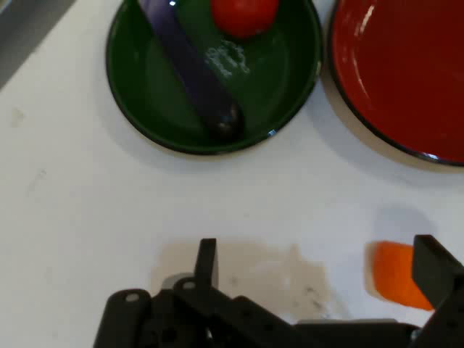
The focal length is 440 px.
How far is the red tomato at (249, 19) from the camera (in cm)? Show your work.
Physical span: about 6.1 cm
Edges: (213, 19), (273, 19)
Apparent span = 273 - 213 = 60 px
Depth = focal length * physical span / apparent span = 440 * 6.1 / 60 = 44.7 cm
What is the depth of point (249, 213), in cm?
43.5
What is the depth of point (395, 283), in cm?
37.5
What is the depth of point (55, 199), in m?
0.466
